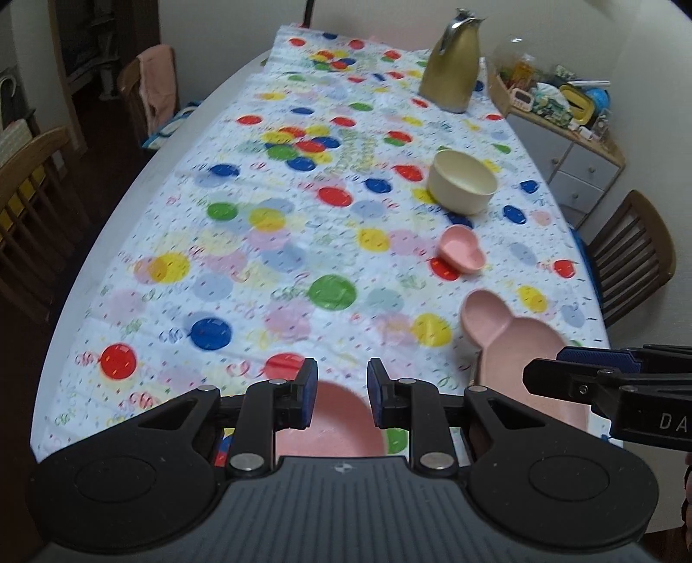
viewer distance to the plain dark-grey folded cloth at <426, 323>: no plain dark-grey folded cloth in this image
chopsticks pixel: can't see any chopsticks
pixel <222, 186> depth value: 434 millimetres
